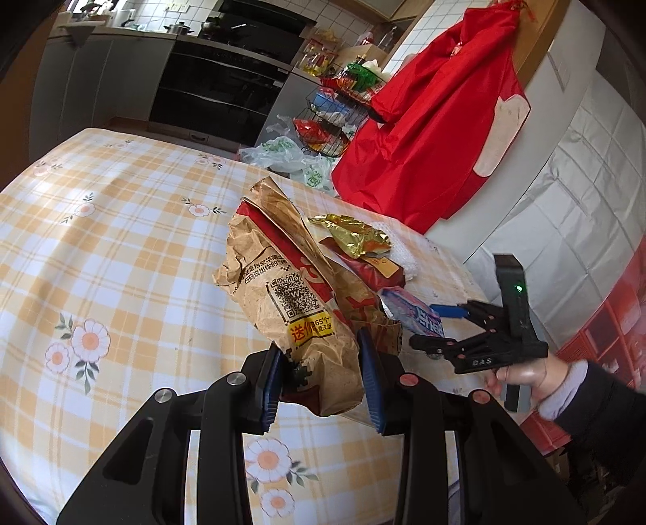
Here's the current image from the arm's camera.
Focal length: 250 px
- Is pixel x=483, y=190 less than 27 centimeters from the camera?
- no
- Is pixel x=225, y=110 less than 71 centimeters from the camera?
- no
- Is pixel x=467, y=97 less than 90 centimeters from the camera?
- yes
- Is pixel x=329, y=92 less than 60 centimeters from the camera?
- no
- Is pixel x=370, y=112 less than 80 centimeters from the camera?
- yes
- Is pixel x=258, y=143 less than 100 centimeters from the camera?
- no
